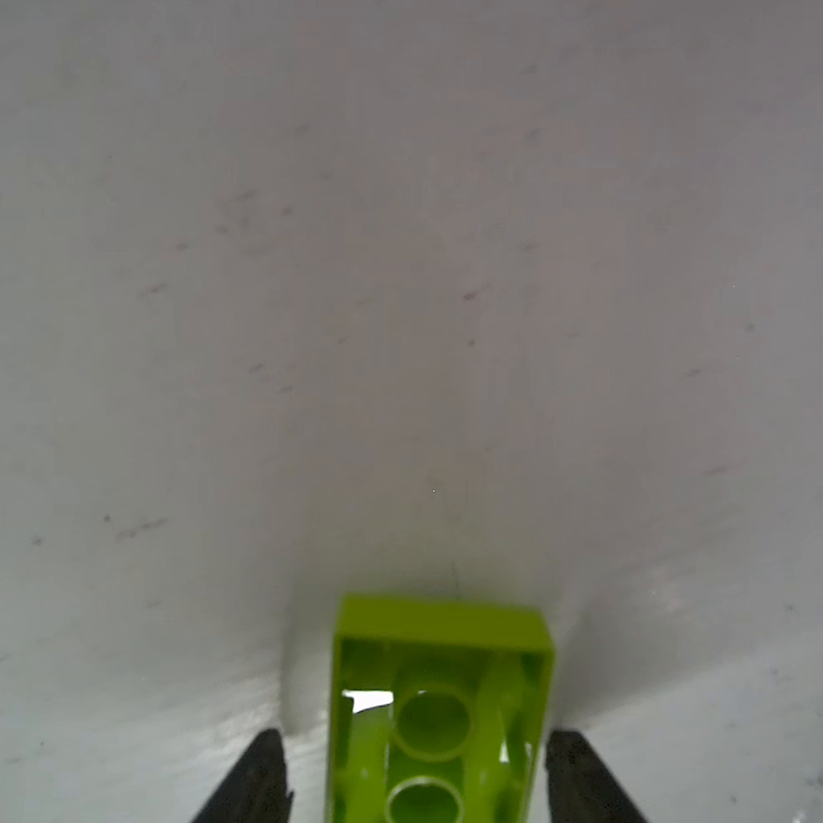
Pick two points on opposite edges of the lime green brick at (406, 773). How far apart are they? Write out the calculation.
Actual size ~ 3.2 cm
Endpoints: (329, 769), (533, 780)
Apparent size = sqrt((533 - 329)**2 + (780 - 769)**2) = 204 px
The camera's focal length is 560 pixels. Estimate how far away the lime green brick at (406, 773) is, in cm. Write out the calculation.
Depth = focal length * actual size / apparent size = 560 * 3.2 / 204 = 8.8 cm
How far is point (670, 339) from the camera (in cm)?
8.0
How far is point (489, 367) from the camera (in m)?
0.082
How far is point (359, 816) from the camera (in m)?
0.093
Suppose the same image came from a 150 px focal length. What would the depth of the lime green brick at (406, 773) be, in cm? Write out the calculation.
Depth = focal length * actual size / apparent size = 150 * 3.2 / 204 = 2.4 cm
